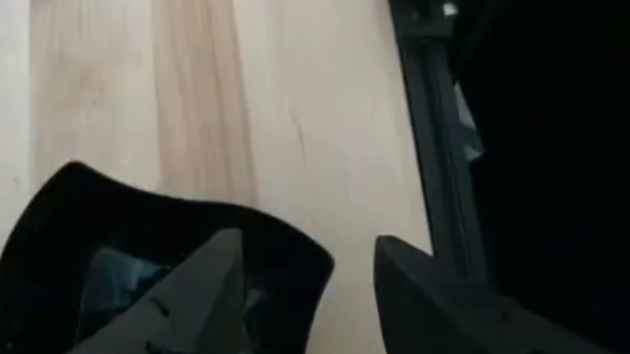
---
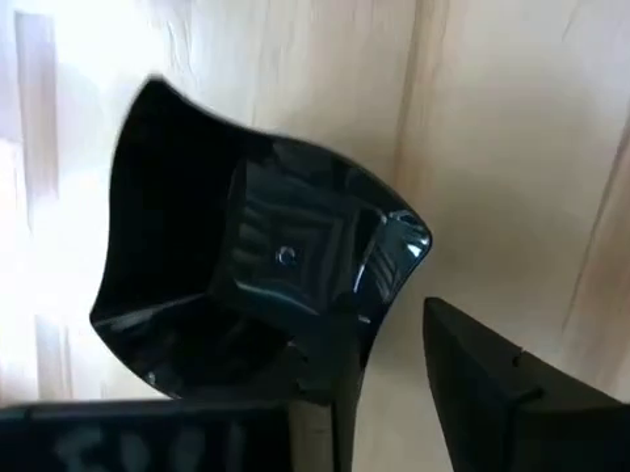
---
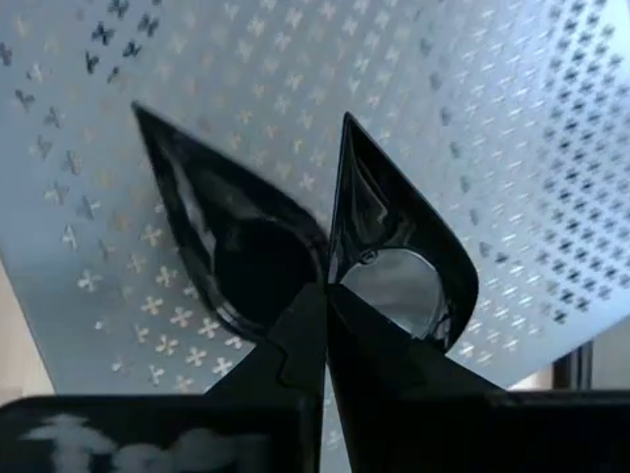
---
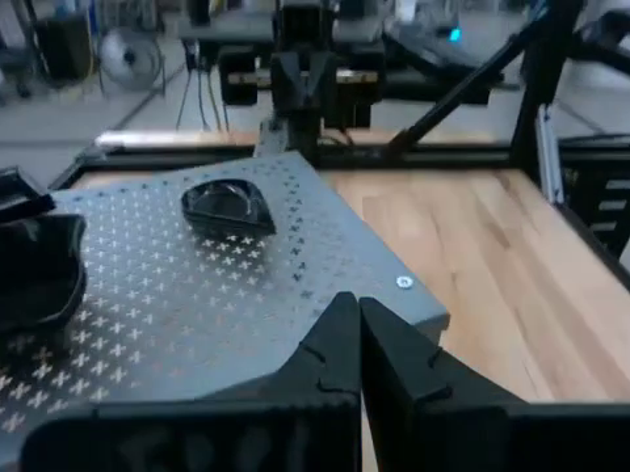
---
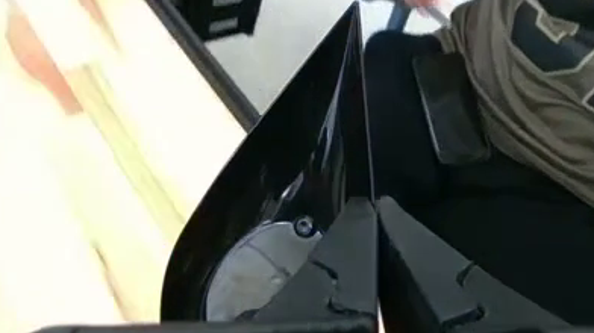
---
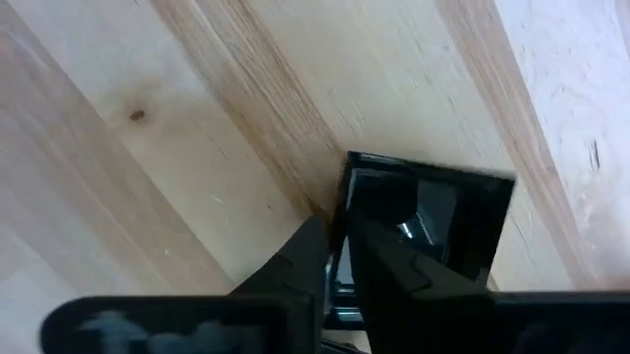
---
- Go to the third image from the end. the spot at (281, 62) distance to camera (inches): 19.9
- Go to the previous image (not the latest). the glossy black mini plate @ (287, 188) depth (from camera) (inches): 4.9
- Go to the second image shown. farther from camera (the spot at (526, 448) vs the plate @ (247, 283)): plate @ (247, 283)
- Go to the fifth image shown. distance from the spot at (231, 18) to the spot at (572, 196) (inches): 20.9
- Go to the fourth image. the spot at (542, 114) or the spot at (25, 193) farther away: spot at (542, 114)
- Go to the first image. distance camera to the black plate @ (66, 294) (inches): 7.2
